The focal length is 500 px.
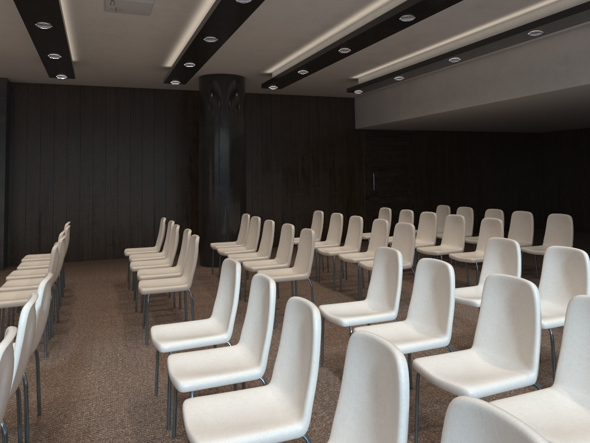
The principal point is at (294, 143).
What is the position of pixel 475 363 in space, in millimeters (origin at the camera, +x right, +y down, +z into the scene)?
(947, 1158, 2657)

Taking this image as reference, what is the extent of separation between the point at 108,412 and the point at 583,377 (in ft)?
8.83

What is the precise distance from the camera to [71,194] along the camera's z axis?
8.99m

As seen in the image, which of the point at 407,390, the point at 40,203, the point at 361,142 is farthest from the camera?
the point at 361,142

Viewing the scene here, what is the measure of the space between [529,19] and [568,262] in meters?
2.79

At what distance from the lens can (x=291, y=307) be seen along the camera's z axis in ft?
7.75

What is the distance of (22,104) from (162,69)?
2837 mm

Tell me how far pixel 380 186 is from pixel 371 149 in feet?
2.84

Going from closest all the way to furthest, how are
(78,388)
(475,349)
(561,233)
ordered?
1. (475,349)
2. (78,388)
3. (561,233)

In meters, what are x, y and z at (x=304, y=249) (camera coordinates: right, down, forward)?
(0.10, 1.12, 5.35)

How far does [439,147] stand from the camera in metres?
12.0

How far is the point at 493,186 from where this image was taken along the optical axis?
1247cm

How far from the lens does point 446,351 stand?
13.6 feet

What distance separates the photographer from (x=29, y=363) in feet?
13.2

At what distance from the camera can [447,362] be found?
2656mm

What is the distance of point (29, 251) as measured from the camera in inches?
342

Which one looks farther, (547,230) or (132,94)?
(132,94)

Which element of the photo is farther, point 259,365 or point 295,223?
point 295,223

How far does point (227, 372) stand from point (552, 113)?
814 cm

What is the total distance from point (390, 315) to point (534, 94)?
4.32 meters

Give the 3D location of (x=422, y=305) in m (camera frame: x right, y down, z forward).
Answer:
(0.84, 1.07, 3.34)

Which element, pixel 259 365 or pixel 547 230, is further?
pixel 547 230

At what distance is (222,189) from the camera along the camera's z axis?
8.22 m
